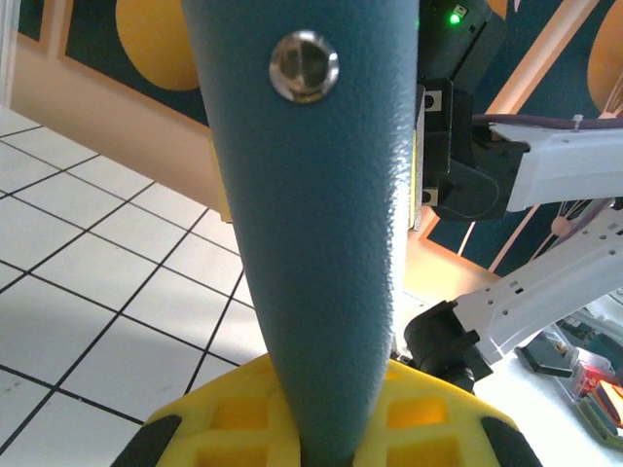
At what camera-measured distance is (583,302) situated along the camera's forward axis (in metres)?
0.367

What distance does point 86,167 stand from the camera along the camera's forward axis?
23.30 inches

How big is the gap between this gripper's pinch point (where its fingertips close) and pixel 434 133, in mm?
131

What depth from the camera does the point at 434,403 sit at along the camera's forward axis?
0.067 metres

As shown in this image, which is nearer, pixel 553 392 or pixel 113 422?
pixel 113 422

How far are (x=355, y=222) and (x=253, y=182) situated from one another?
0.047 ft

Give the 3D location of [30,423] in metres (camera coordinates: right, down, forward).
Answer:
(-0.211, 0.142, 0.288)

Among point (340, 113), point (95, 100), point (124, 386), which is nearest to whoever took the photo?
point (340, 113)

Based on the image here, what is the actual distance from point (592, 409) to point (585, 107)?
51.4 cm

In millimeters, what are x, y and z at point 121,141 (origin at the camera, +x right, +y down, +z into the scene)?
(-338, -169, 685)

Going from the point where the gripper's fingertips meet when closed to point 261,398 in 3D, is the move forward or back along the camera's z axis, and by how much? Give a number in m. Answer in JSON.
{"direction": "back", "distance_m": 0.024}

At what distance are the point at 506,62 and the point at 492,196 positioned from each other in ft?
1.447

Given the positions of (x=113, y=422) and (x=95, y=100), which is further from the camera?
(x=95, y=100)

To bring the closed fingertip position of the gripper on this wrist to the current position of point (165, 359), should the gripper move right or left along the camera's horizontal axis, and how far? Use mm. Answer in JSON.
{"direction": "left", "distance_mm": 147}

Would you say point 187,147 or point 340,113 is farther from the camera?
point 187,147

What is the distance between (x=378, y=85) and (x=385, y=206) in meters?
0.015

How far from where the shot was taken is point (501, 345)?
0.382 m

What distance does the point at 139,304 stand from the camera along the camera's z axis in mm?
429

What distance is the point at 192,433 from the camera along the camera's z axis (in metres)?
0.059

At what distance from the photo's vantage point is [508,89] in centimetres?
60.3

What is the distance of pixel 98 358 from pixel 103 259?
5.60 inches

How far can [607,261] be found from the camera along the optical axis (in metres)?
0.354

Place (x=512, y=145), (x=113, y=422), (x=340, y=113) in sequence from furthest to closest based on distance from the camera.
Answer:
1. (x=113, y=422)
2. (x=512, y=145)
3. (x=340, y=113)

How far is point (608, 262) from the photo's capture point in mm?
354

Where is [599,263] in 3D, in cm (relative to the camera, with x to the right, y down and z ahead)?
(27.1, 2.6, 35.7)

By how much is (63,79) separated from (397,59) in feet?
2.564

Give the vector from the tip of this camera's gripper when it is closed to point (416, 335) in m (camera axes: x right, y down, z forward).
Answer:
(0.117, 0.076, 0.333)
